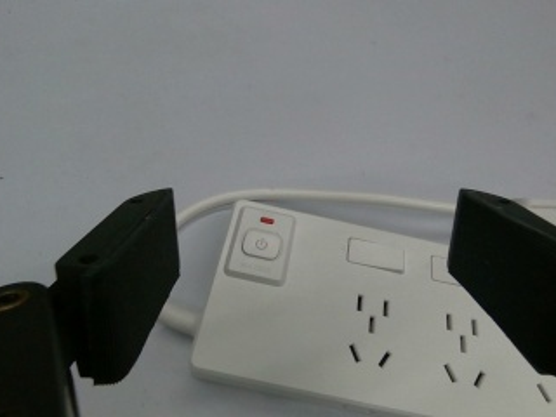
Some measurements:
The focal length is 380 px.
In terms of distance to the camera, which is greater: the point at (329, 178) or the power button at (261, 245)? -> The point at (329, 178).
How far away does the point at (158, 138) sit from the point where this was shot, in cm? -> Approximately 24.5 cm.
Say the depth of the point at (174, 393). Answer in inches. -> Approximately 6.8 in.
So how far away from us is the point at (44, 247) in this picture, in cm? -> Approximately 20.1 cm.
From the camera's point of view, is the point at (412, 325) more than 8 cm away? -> Yes.
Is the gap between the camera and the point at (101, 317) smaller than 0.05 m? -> No.
